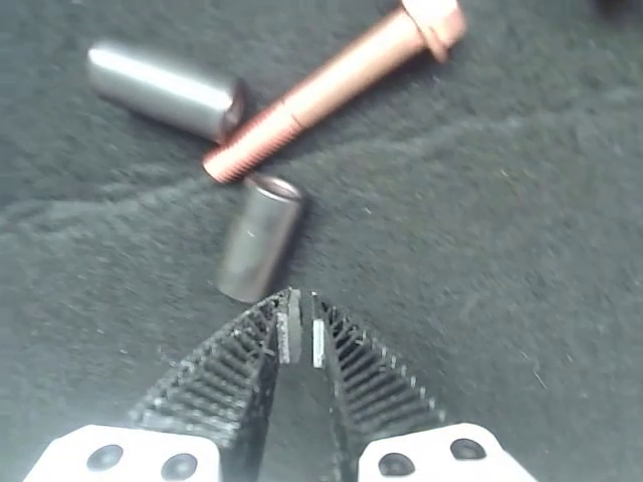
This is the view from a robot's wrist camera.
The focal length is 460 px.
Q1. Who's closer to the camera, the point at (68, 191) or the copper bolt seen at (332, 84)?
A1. copper bolt seen at (332, 84)

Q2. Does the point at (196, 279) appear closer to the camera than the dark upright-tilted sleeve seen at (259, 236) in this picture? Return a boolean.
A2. false

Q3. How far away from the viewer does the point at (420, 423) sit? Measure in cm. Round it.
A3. 9

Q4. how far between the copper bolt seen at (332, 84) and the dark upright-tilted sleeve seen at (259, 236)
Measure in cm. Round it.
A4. 5

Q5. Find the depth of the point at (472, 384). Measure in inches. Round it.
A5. 6

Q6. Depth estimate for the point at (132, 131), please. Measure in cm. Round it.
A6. 14

